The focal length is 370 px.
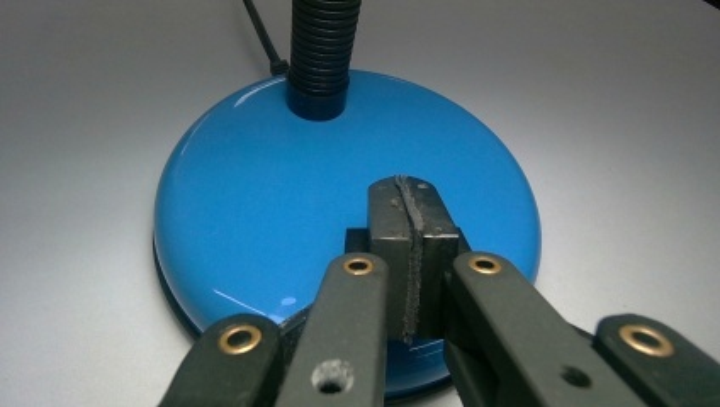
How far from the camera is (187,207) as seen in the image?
11.4cm

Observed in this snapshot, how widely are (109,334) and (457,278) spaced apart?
105 mm

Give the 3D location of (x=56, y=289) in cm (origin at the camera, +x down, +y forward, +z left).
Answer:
(2.7, 11.6, 9.6)

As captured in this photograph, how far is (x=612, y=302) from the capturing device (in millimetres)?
138

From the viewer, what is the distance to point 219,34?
0.218 m

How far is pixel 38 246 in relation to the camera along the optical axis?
0.407 feet

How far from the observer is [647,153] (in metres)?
0.202

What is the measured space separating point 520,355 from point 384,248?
0.110 ft

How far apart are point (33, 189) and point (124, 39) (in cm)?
11.0

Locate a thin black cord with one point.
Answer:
(260, 34)

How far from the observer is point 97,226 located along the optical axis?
13.1cm

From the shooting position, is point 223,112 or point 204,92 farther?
point 204,92

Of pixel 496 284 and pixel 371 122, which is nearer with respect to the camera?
pixel 496 284

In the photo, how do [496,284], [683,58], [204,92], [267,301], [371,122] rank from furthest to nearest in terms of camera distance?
[683,58] > [204,92] > [371,122] > [267,301] > [496,284]

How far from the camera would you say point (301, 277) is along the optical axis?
0.104 meters

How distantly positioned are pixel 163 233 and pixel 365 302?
79 mm

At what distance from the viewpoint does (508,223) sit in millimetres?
124

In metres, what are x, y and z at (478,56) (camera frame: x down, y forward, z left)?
(-0.096, 0.240, -0.077)
